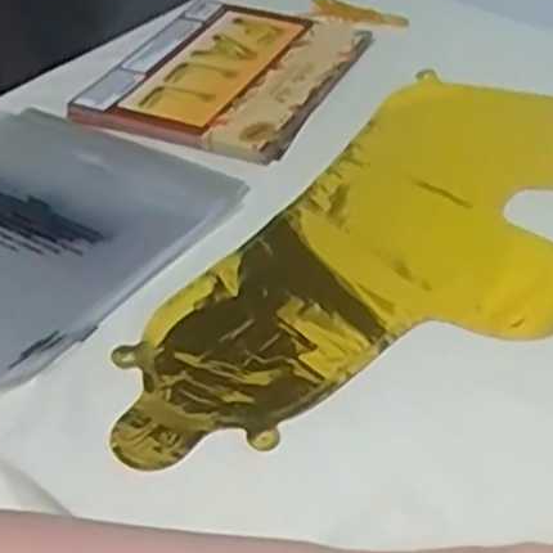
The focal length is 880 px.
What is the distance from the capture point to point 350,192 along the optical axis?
1.933 feet

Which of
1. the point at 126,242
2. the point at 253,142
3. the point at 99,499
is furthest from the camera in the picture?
the point at 253,142

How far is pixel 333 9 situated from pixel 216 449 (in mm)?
490

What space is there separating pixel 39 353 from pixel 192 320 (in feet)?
0.273

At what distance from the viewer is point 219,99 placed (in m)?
0.676

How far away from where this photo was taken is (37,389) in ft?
1.519

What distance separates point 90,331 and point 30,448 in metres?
0.084

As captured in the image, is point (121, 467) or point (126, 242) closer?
point (121, 467)

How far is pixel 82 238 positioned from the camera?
1.839 ft

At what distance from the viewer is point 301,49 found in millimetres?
731

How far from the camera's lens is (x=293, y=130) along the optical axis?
0.647 m

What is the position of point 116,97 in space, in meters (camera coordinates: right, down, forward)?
(-0.122, -0.137, 0.689)

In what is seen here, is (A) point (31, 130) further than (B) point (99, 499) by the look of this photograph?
Yes

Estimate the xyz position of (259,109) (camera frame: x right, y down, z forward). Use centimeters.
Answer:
(-1.3, -12.2, 65.9)

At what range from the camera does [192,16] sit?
0.783m

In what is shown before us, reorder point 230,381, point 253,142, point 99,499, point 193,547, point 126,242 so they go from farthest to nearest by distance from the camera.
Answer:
1. point 253,142
2. point 126,242
3. point 230,381
4. point 99,499
5. point 193,547

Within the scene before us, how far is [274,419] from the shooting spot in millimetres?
442

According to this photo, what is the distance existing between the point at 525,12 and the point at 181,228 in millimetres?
715

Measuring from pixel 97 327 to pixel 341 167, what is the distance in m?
0.210

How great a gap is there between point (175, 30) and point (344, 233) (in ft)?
1.021

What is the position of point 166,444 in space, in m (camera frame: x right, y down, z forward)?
(-0.054, 0.082, 0.434)

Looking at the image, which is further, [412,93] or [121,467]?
[412,93]

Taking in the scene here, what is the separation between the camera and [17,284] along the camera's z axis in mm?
521
